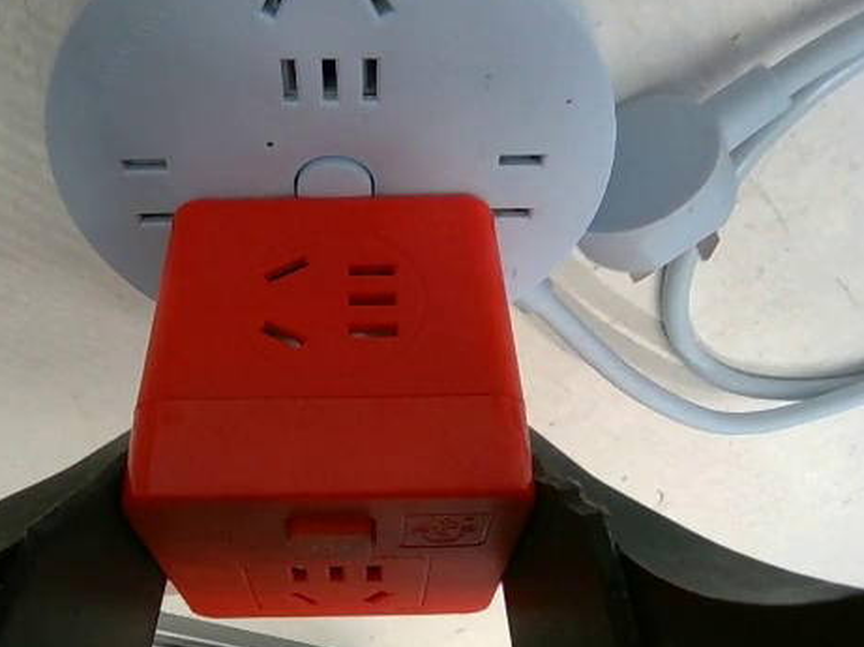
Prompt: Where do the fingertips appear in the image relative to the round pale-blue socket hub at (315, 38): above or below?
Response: below

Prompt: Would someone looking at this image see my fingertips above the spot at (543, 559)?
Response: yep

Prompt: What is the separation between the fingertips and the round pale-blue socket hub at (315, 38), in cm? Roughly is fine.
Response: approx 7 cm

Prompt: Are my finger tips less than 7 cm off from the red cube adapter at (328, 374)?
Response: yep

